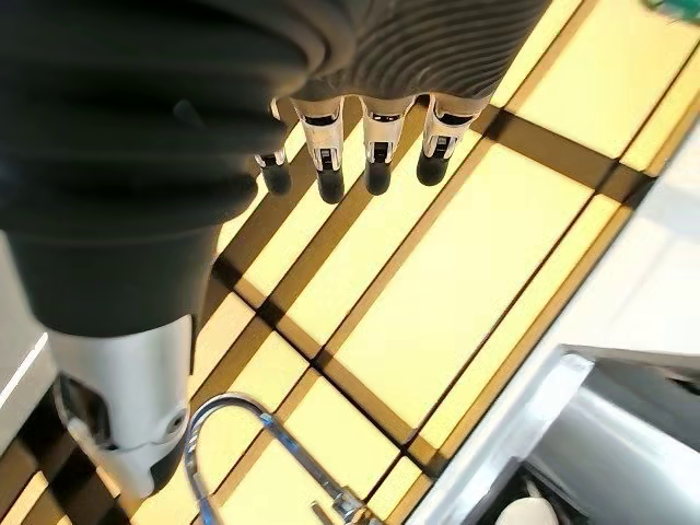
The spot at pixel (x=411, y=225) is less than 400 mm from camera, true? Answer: Nope
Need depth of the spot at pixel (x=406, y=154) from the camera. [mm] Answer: 626 mm
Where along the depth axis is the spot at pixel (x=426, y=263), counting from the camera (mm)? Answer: 588 mm
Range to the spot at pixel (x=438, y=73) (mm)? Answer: 83 mm
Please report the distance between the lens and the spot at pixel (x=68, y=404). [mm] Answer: 70 mm
